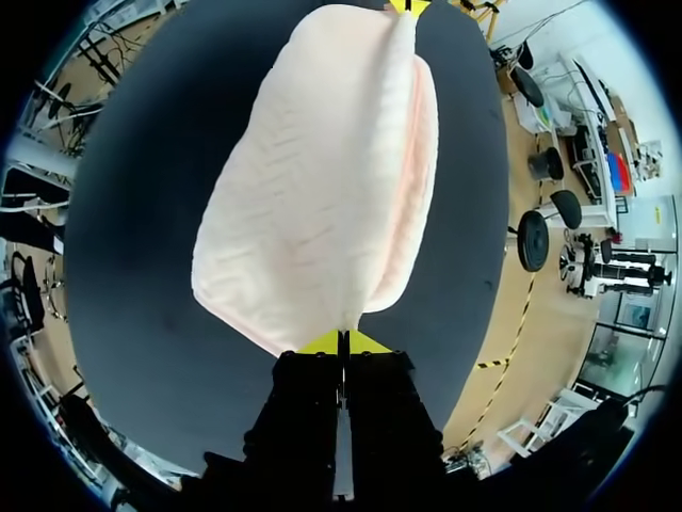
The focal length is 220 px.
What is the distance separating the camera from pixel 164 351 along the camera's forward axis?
18.4 cm

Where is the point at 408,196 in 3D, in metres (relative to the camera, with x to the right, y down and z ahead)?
(0.068, -0.061, 0.231)

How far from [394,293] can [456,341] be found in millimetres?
126

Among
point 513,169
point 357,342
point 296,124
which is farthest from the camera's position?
point 513,169

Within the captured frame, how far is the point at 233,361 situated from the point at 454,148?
372 mm

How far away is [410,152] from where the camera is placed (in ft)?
0.74

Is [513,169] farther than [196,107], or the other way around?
[513,169]

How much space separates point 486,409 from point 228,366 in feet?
6.86

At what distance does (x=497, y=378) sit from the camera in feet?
4.16

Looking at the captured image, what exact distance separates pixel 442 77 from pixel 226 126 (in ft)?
1.04

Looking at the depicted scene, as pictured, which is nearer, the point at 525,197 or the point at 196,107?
the point at 196,107

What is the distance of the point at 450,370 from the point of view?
26.0cm

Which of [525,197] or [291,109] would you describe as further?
[525,197]

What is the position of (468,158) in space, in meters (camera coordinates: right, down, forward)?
(0.167, -0.129, 0.255)

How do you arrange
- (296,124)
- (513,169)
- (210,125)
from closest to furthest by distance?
(296,124), (210,125), (513,169)

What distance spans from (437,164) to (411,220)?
8.5 centimetres

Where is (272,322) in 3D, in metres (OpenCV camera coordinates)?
(-0.060, 0.057, 0.171)

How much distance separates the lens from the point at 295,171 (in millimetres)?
166

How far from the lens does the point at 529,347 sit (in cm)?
133.9

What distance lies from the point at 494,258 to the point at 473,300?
0.225 ft

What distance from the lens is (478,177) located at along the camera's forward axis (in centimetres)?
25.9

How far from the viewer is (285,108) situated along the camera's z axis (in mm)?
169

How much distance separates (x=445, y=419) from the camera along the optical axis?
0.876 ft
